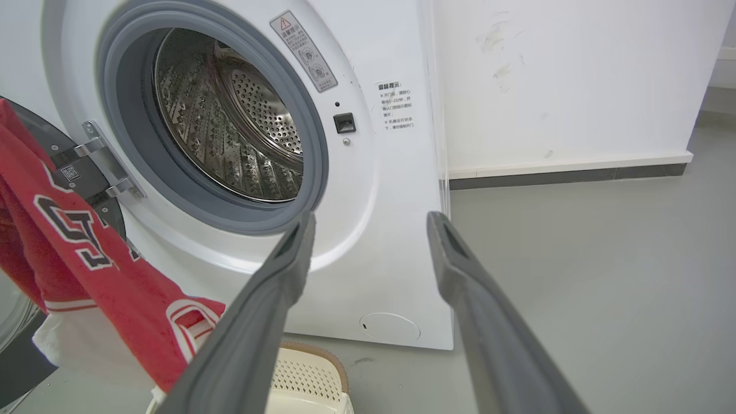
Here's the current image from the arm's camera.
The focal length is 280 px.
Which one's nearer, the spot at pixel (382, 225) or the spot at pixel (651, 344)? Answer in a sentence. -> The spot at pixel (382, 225) is nearer.
How far into the scene is the spot at pixel (391, 202), counting from the camera? No need to be exact. Tell me briefly. -> Roughly 352 mm.
Give the depth of the spot at pixel (114, 35) relative to the camera. No need to be exact. Tell me briefly. -> 323 mm from the camera.
Say the depth of the spot at pixel (382, 168). No need to be exact. Tell me briefly. -> About 327 mm from the camera.
How much distance separates the camera from the spot at pixel (237, 275)? No need to be exact. Tell me briefly. -> Around 531 mm.
Compute the depth of the spot at pixel (257, 65) in camera coordinates. No need to be exact. Tell me briefly. -> About 303 mm.
Based on this photo, what's the distance between the spot at pixel (114, 35) and the spot at pixel (257, 65)? No need to be exact. Answer in a sentence. -> It comes to 194 mm.
